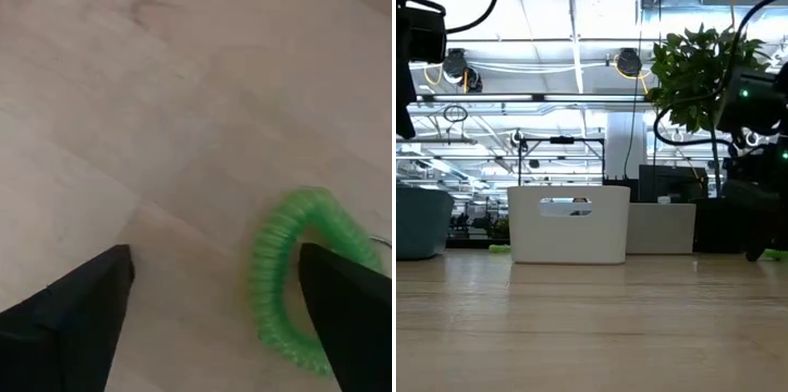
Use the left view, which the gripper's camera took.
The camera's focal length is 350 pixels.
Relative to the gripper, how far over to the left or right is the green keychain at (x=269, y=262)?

17 millimetres to the right

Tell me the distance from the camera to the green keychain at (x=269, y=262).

around 106 millimetres

